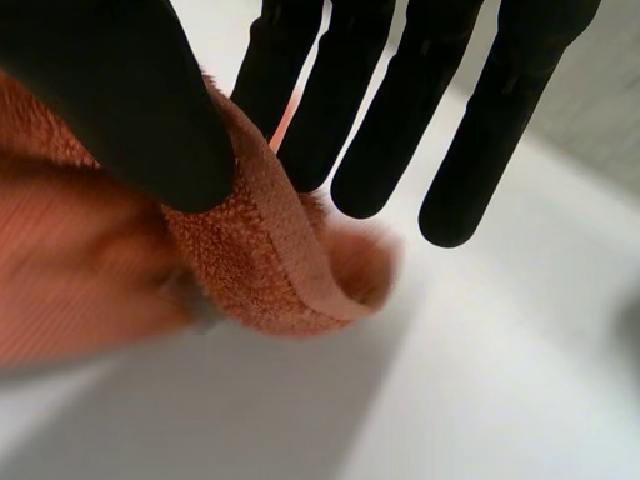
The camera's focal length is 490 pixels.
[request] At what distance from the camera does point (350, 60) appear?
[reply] Around 12.9cm
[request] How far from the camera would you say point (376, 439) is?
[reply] Around 17.0cm
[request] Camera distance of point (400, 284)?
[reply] Around 24.5cm
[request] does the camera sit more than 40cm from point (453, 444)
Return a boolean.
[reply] False
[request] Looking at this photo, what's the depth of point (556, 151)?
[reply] Around 59.7cm
